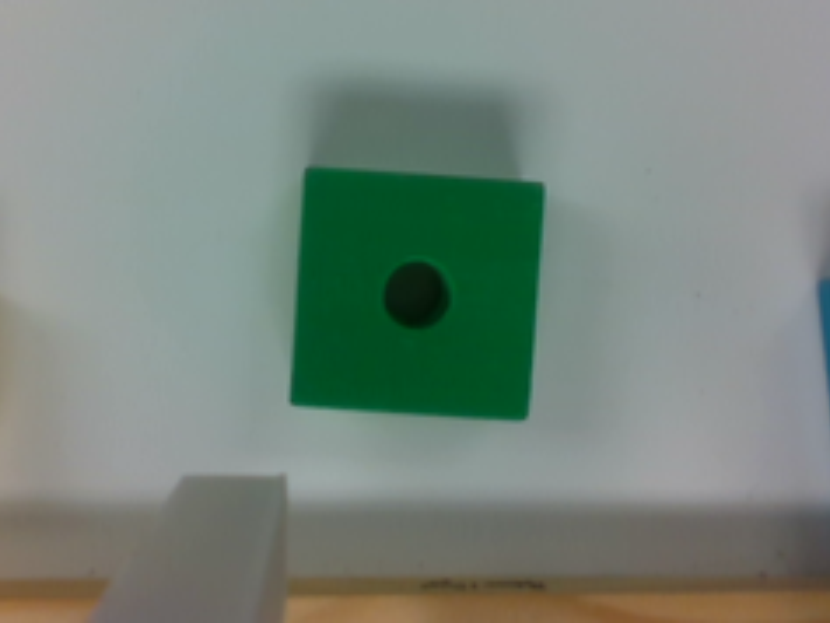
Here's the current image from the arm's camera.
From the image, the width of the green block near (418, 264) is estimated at 59 mm.
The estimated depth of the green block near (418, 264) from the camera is 278 mm.
